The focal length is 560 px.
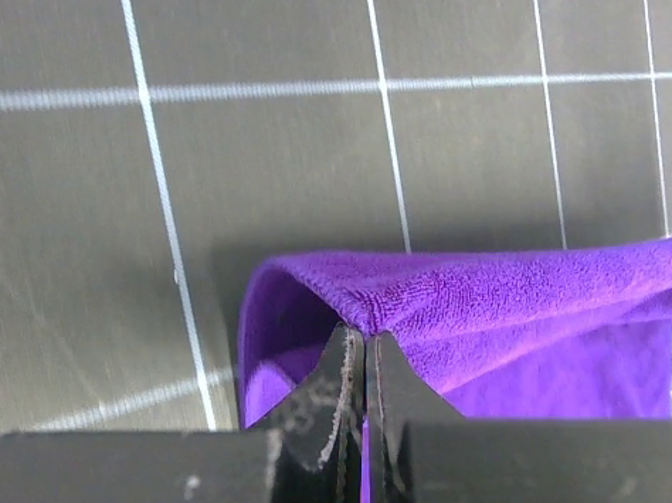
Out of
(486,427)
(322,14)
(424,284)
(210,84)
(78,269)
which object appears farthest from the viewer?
(322,14)

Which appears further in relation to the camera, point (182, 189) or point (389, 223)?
point (389, 223)

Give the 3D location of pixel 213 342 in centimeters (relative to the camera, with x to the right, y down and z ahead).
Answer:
(-4.7, 3.5, 21.9)

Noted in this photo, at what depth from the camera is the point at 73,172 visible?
7.77 inches

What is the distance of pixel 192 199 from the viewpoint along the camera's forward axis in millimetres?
216

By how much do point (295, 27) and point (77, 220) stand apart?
11.6 cm

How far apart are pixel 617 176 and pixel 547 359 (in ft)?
0.44

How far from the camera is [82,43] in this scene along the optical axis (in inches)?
7.84

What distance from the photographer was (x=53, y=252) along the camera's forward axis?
194 mm

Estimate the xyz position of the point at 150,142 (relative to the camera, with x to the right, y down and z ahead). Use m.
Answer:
(-0.067, -0.040, 0.209)

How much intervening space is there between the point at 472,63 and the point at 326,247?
0.12m

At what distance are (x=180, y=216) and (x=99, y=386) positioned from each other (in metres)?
0.07

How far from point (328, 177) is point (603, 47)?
20.8cm

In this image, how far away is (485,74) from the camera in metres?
0.28

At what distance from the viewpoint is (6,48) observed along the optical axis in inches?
7.44

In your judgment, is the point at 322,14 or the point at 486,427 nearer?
the point at 486,427

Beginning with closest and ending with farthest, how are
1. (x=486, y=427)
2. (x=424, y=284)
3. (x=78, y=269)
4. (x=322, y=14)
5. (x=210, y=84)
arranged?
(x=486, y=427) → (x=424, y=284) → (x=78, y=269) → (x=210, y=84) → (x=322, y=14)

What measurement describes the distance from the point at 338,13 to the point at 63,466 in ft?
0.80

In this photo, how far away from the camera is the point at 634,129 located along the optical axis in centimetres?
34.4

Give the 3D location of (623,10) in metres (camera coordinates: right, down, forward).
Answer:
(0.180, -0.151, 0.339)

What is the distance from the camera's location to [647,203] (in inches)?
13.81

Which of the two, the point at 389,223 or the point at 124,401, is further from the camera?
the point at 389,223

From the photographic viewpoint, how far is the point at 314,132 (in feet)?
0.79
